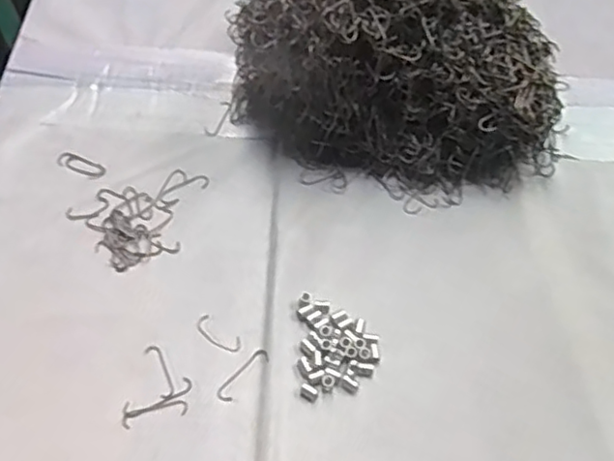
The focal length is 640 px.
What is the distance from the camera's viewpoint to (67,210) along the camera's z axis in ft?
1.701

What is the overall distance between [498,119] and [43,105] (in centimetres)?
39.8

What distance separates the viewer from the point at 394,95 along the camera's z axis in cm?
51.9

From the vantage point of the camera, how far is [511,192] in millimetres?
549

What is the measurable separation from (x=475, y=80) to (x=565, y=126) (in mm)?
131

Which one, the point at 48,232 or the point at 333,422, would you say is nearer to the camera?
the point at 333,422

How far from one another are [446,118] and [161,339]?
0.285 meters

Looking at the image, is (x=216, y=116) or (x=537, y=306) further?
(x=216, y=116)

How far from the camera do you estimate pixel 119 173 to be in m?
0.544

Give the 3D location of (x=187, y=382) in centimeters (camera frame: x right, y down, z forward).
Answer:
(-8.3, 10.5, 44.5)

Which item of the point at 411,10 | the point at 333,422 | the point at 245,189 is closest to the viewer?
the point at 333,422

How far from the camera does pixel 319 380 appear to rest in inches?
17.48

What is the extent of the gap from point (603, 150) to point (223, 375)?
1.311ft

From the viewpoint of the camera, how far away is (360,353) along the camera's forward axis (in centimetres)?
45.3

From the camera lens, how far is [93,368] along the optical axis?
0.449 m

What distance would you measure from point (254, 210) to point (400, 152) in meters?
0.133

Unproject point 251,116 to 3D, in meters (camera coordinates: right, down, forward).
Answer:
(-0.050, -0.104, 0.588)

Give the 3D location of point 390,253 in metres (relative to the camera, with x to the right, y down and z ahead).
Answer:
(0.067, 0.018, 0.511)

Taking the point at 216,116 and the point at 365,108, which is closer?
the point at 365,108

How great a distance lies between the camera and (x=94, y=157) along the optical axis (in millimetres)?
554

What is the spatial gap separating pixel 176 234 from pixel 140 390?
130 mm

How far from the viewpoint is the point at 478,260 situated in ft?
1.688

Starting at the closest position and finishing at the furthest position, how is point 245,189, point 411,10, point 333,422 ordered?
point 333,422, point 411,10, point 245,189
